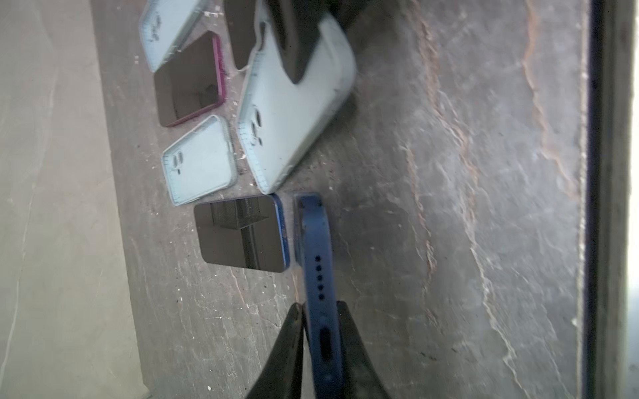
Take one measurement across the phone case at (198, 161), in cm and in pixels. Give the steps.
Physical size ≈ 7.8 cm
Opposite edges: (190, 131), (208, 193)
Apparent size = √((208 − 190)² + (193 − 131)²) = 65 px
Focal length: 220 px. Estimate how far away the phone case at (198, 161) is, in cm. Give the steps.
Depth = focal length × physical size / apparent size = 220 × 7.8 / 65 = 26.4 cm
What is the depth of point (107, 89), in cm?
45.9
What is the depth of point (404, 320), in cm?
15.3
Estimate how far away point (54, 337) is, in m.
0.45
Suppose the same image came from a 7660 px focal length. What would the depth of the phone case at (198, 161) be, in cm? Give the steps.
Depth = focal length × physical size / apparent size = 7660 × 7.8 / 65 = 919.2 cm
